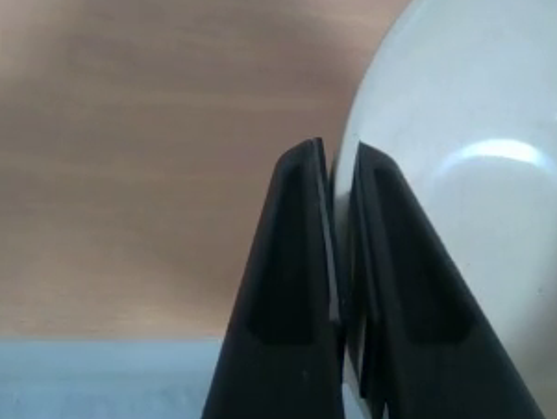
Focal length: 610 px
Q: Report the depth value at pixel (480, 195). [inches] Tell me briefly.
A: 6.5 in.
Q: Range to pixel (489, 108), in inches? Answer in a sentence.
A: It's roughly 6.2 in from the lens.
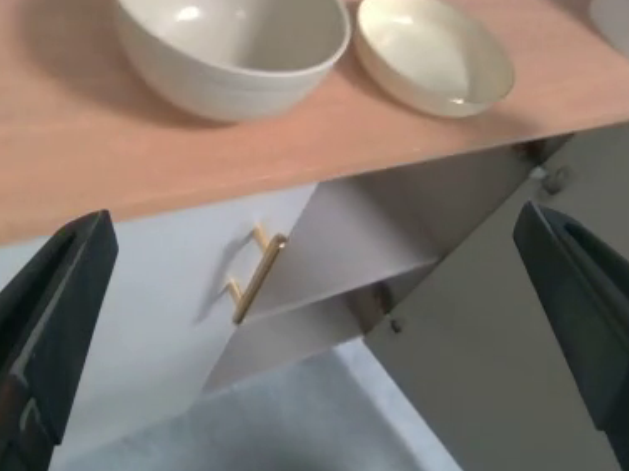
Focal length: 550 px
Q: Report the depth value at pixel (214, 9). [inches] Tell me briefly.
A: 14.5 in.
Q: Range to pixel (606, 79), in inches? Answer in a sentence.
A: It's roughly 22.2 in from the lens.
